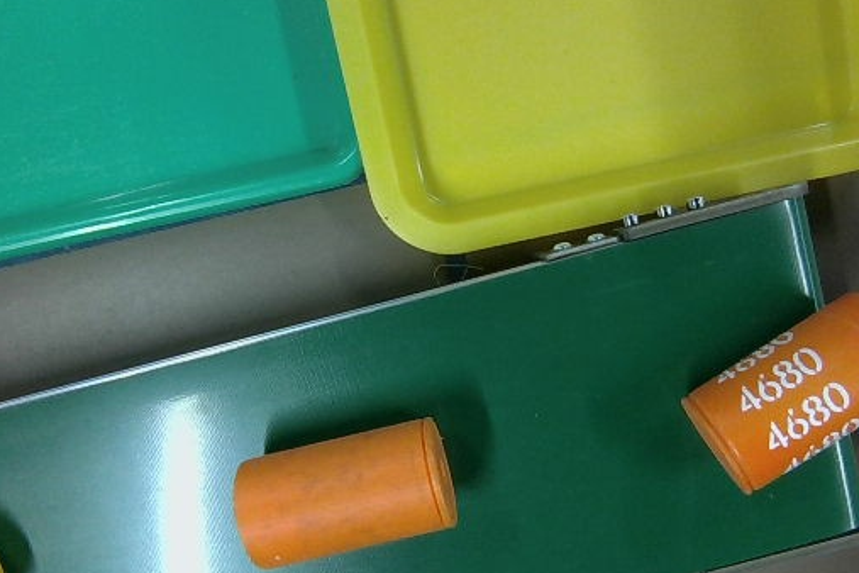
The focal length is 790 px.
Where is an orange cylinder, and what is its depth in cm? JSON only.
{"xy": [837, 370], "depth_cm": 31.8}
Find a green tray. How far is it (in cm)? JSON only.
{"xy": [551, 370], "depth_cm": 33.9}
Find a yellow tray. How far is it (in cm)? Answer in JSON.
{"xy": [546, 82], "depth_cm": 38.6}
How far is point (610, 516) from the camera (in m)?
0.348
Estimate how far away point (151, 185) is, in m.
0.387
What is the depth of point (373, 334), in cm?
33.6
